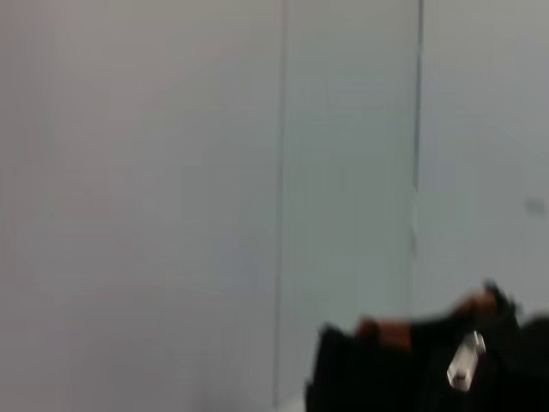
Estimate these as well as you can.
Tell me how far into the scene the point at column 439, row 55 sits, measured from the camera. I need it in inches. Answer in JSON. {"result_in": 36.4}
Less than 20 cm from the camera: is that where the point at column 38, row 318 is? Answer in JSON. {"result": false}
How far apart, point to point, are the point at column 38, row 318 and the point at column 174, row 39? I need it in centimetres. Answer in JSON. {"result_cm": 30.0}
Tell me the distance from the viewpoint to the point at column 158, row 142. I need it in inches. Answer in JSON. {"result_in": 21.0}
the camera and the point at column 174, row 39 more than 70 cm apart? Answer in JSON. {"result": false}
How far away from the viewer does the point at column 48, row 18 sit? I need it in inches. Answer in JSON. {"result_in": 17.4}
